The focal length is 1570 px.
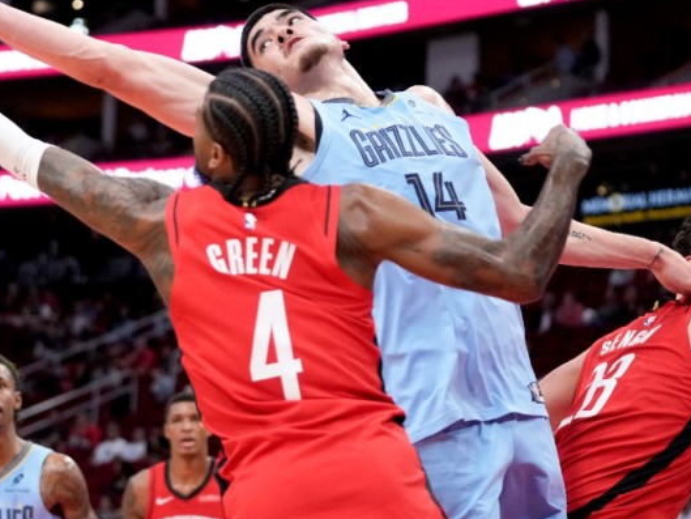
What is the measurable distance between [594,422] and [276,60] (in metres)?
1.47

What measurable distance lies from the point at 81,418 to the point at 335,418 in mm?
18738

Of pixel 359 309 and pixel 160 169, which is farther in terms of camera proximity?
pixel 160 169

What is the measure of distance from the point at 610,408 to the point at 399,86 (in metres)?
23.7

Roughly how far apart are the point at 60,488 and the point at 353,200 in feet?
13.2

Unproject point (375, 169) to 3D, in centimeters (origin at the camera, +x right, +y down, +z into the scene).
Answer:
(8, -23, 395)

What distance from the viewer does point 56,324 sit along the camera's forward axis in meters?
25.2

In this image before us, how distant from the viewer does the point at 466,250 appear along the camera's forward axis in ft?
10.6

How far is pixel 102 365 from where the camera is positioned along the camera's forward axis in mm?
22724

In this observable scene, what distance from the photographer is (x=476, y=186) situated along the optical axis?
161 inches

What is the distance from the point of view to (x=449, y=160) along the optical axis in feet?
13.3

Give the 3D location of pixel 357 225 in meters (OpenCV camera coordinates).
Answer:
(0.02, -0.07, 3.24)

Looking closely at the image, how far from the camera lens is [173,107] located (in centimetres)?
424

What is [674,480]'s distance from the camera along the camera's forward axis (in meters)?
4.70

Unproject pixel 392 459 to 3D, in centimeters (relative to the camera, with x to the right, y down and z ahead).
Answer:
(9, 40, 319)

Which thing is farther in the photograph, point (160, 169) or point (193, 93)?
point (160, 169)

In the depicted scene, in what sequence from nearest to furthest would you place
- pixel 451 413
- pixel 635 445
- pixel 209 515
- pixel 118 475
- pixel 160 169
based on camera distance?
1. pixel 451 413
2. pixel 635 445
3. pixel 209 515
4. pixel 118 475
5. pixel 160 169

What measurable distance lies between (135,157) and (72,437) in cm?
759

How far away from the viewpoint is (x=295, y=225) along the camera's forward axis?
326 centimetres

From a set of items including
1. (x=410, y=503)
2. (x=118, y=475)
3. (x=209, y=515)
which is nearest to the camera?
(x=410, y=503)

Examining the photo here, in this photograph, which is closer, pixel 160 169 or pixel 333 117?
pixel 333 117

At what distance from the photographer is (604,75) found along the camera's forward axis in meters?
24.7

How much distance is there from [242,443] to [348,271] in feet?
1.38
